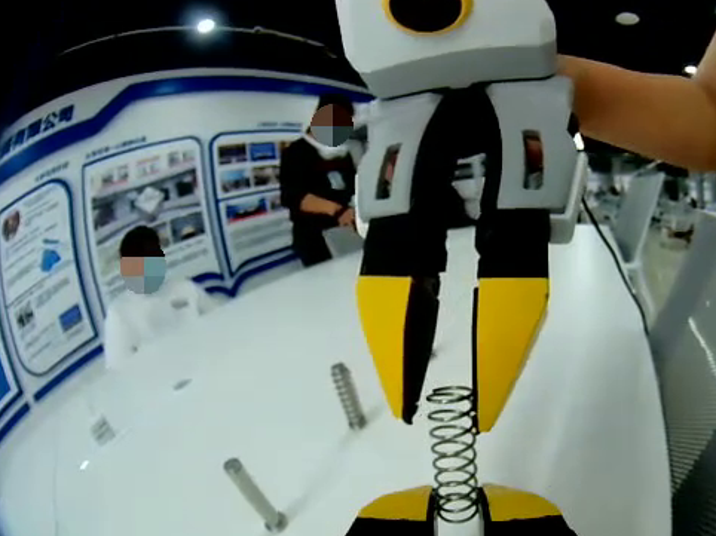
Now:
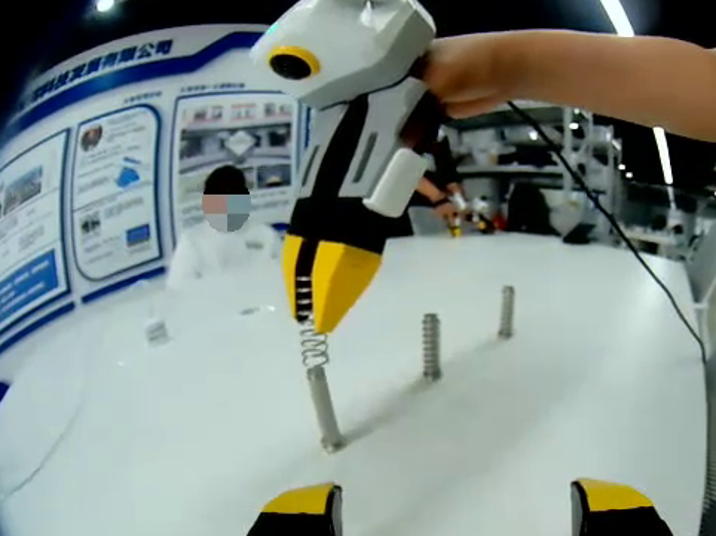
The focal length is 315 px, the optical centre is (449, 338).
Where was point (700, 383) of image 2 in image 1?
[646, 356]
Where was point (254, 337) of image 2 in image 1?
[189, 415]
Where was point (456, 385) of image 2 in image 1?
[387, 426]
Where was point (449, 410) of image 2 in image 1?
[381, 461]
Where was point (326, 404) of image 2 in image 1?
[253, 493]
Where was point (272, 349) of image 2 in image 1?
[206, 426]
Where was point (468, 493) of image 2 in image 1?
out of view
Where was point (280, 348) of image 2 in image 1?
[212, 423]
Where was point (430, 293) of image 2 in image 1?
[350, 323]
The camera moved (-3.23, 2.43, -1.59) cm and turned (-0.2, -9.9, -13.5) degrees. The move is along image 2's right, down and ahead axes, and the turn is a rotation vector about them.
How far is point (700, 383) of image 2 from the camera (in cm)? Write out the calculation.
Same point in image 1: (646, 356)
Lens distortion: too large to triangulate
Depth ≈ 26.2 cm
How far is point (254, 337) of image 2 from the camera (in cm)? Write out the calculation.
Same point in image 1: (189, 415)
Lens distortion: too large to triangulate
Depth ≈ 35.3 cm
